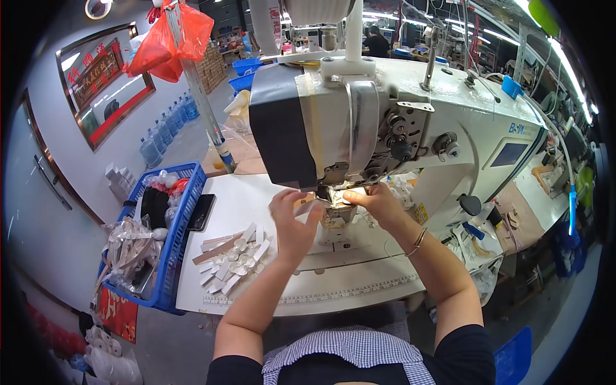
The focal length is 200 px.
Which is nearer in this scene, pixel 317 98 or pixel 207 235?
pixel 317 98

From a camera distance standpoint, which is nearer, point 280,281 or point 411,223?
point 411,223

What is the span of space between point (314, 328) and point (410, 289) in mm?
327

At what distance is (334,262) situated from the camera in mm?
471

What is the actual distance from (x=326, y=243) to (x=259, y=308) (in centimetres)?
23.9

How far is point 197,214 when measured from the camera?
61.6 cm

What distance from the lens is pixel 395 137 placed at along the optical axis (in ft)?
0.60

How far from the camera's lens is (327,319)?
0.50 metres

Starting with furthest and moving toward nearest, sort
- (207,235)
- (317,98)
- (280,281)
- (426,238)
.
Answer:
1. (207,235)
2. (280,281)
3. (426,238)
4. (317,98)

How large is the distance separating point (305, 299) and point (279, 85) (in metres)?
0.43

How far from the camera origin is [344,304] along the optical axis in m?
0.40

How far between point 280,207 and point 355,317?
42.7 centimetres

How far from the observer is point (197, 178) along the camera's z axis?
0.71 m

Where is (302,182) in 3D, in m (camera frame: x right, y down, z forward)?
(-0.005, -0.014, 0.244)

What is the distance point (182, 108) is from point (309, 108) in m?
3.81

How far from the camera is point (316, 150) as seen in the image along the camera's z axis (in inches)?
7.96

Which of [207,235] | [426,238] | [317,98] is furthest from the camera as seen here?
[207,235]

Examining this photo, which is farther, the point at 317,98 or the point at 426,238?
the point at 426,238

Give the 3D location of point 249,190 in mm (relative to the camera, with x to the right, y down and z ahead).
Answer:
(-213, -17, 718)

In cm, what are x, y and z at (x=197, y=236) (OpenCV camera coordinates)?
(-35.3, 13.6, 55.9)

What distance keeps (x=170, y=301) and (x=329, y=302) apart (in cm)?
47.4

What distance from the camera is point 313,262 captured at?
47.6 centimetres

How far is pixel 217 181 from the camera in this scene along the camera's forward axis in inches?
28.57
